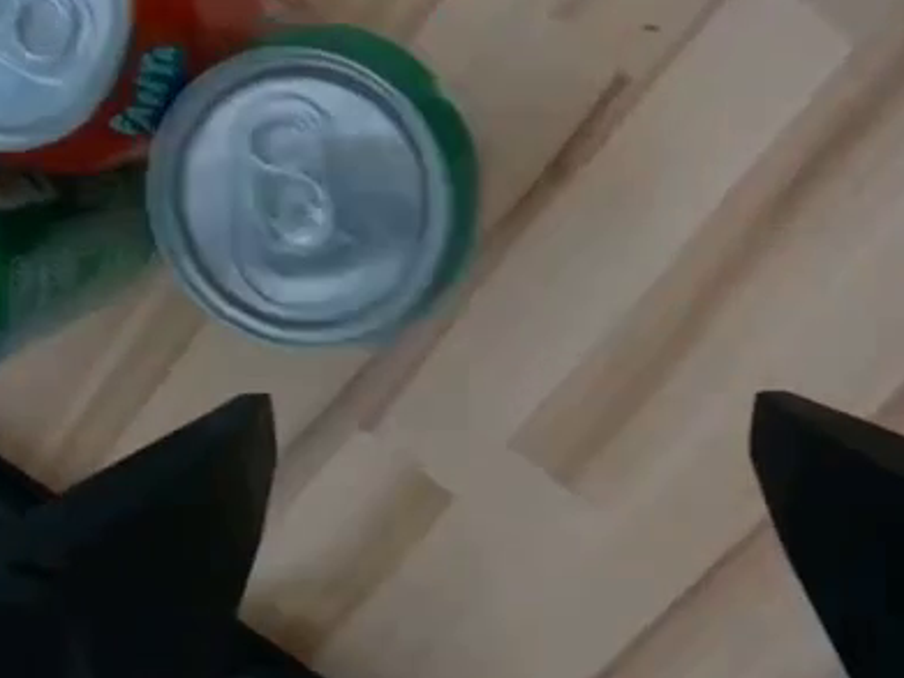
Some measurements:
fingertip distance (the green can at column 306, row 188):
2.3 inches
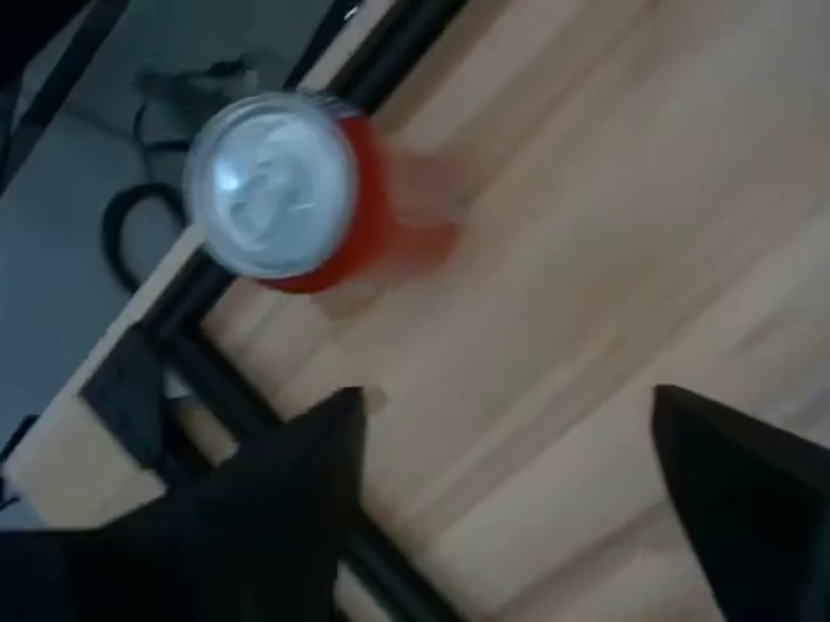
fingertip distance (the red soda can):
3.9 inches
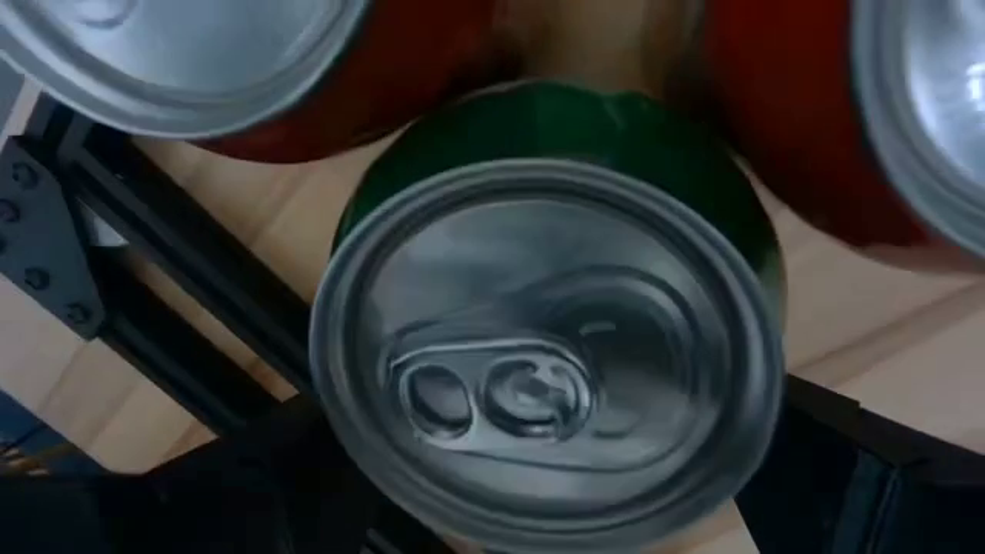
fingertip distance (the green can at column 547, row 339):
2.0 inches
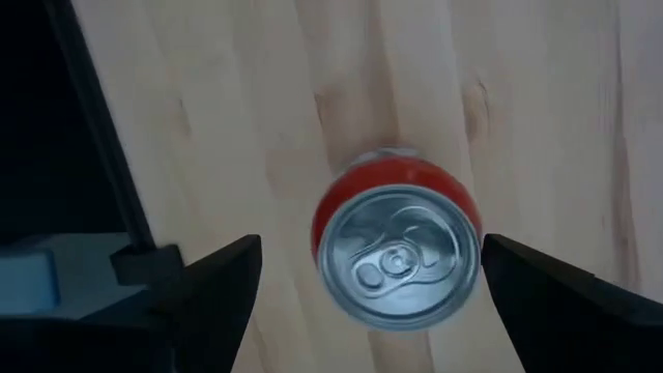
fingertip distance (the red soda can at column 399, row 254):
0.4 inches
